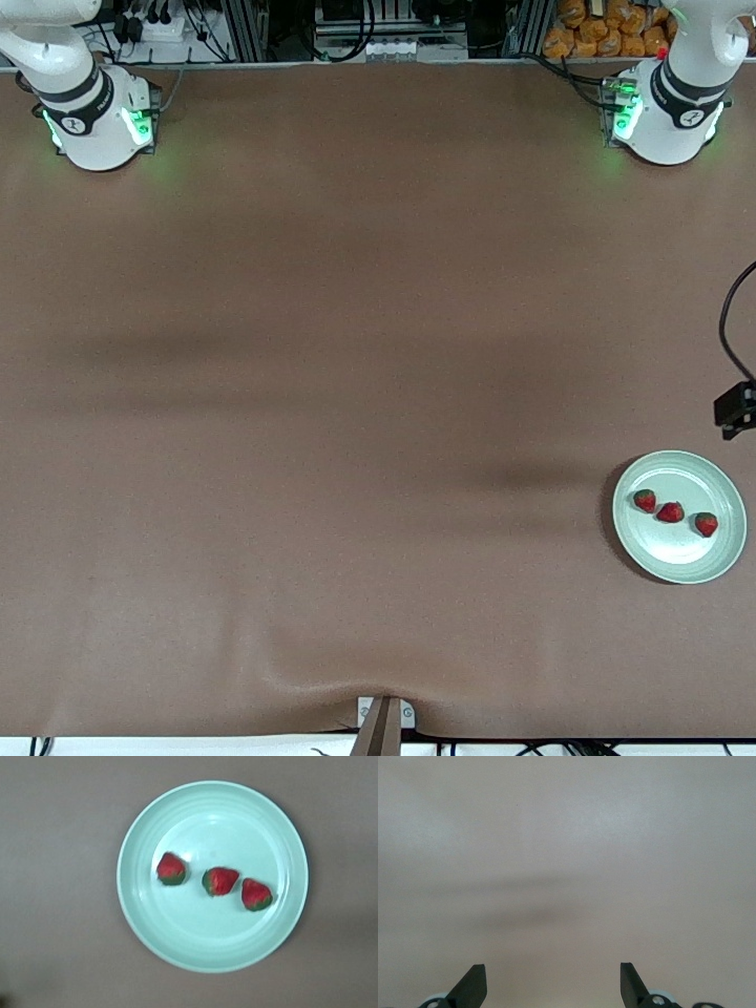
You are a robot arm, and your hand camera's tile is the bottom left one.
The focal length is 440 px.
how far away is the plate at 213,938 from the camera in this shot
=> 47.5 centimetres
Width across the plate at 213,938, please.
=> 19.9 centimetres
